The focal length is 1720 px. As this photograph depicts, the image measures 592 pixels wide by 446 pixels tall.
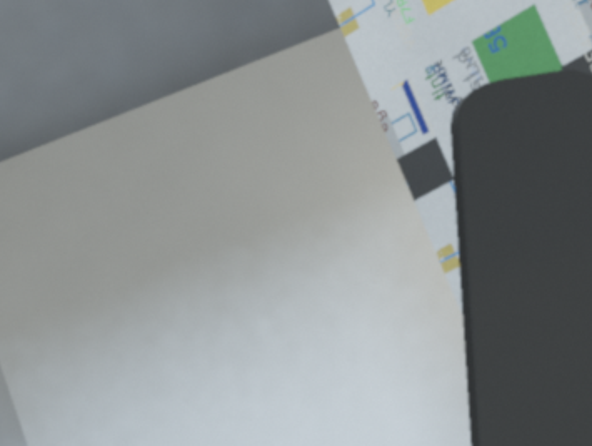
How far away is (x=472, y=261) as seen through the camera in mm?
289

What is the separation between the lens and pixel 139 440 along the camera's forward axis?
0.46 m

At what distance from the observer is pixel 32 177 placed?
0.48 metres

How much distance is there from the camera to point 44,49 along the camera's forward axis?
1.357ft
